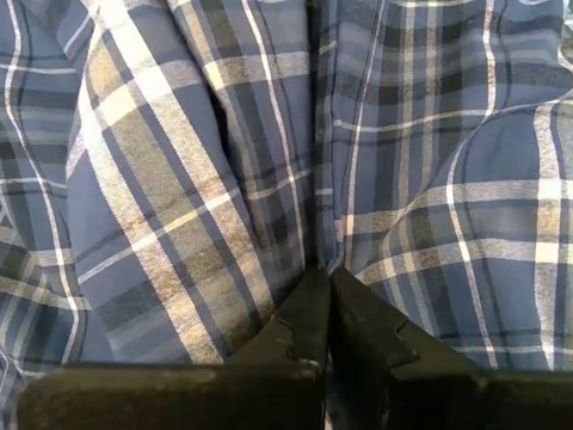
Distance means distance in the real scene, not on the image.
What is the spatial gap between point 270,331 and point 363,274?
0.056 meters

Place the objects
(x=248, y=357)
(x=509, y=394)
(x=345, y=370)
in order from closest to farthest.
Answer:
(x=509, y=394) < (x=248, y=357) < (x=345, y=370)

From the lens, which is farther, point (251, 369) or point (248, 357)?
point (248, 357)

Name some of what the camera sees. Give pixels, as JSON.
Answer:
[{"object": "plaid shirt", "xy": [319, 258]}]

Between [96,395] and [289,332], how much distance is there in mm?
37

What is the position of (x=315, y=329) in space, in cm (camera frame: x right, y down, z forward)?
(0.5, 2.0, 6.9)

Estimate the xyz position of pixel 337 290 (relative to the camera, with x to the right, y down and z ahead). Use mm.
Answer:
(12, 17, 89)

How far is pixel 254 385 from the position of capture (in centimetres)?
3.5

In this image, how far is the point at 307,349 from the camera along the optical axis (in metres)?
0.062

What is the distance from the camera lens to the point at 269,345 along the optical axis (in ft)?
0.206

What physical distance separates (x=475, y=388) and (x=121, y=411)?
0.033 metres

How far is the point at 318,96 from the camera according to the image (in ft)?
0.357

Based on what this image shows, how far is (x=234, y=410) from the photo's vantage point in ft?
0.116

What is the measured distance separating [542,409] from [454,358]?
2.6cm

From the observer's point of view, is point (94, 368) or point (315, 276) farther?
point (315, 276)

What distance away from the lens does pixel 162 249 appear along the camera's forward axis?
84 millimetres

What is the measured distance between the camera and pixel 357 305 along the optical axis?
0.080m

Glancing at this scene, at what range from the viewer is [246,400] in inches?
1.38
